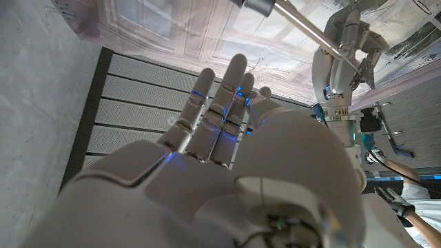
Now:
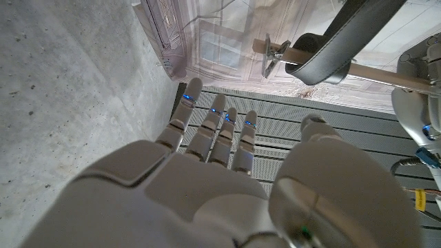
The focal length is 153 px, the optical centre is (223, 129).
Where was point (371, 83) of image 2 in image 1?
[295, 75]
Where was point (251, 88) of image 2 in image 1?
[188, 65]
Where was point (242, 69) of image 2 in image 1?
[175, 40]
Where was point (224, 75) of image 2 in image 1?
[153, 44]
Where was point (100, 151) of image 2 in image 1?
out of view
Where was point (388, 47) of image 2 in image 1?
[309, 45]
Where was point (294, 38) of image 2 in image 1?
[230, 15]
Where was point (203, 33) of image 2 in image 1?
out of view
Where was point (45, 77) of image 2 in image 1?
out of view
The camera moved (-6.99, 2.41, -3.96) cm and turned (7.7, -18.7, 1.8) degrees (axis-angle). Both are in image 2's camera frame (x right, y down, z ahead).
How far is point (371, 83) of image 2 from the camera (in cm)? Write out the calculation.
Match in image 1: (295, 75)
Lens distortion: small
Without the rotation = (295, 75) rotated by (-7.7, 18.7, -1.8) degrees = (363, 84)
Shift in x = 363 − 371 = -8 px, too small to triangulate
Depth ≈ 67.8 cm
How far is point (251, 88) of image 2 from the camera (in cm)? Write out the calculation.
Match in image 1: (188, 65)
Lens distortion: small, but non-square pixels can throw off triangulation
Depth ≈ 76.3 cm
